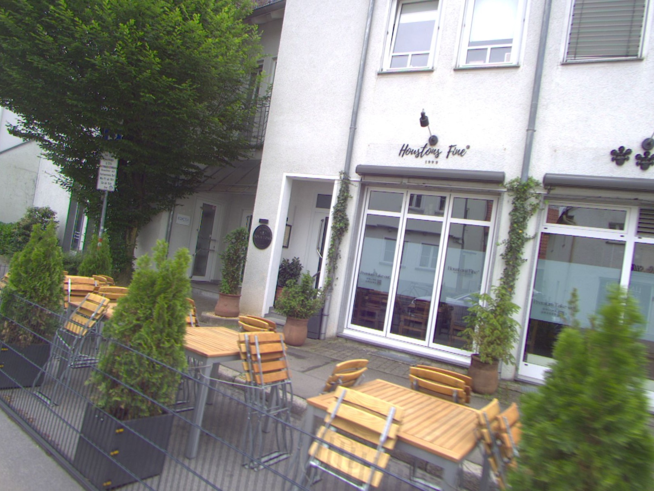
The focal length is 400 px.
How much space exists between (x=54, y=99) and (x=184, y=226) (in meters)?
4.27

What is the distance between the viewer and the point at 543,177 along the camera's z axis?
603 cm

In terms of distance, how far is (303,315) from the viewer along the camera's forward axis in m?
6.46

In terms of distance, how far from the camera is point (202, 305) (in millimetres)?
9057

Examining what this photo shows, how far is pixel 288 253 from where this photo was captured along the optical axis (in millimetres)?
9200

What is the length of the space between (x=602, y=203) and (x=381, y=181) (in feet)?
11.2

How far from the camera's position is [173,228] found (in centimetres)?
1062

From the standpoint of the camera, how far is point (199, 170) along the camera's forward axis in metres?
9.22

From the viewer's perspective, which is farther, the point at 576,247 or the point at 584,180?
the point at 576,247

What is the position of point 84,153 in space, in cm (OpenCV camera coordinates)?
(-553, -201, 952)

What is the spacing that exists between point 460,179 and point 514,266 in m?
1.53

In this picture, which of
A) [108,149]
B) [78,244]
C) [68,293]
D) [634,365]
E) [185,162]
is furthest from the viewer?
[78,244]

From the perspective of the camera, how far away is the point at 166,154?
29.5 feet

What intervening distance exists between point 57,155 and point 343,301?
22.6 ft

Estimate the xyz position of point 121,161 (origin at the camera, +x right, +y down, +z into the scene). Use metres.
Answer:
(-4.81, -1.90, 9.75)

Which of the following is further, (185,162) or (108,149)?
(185,162)

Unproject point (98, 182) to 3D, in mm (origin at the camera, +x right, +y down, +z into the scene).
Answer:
(-5085, -1351, 9246)

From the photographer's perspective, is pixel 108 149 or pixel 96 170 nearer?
pixel 108 149

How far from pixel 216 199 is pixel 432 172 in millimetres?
7071

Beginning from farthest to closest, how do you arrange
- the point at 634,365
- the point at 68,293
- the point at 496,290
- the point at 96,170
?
the point at 96,170 → the point at 634,365 → the point at 496,290 → the point at 68,293

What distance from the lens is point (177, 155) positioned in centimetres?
860

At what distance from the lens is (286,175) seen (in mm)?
8149

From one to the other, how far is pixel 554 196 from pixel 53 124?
951cm
